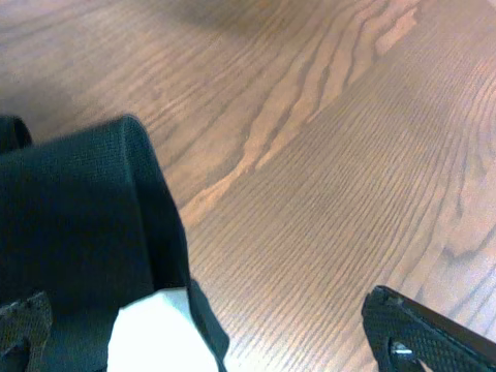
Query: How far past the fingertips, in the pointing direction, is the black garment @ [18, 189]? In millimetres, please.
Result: Roughly 73 millimetres.
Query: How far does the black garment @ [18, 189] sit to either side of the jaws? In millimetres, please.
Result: Roughly 91 millimetres left.
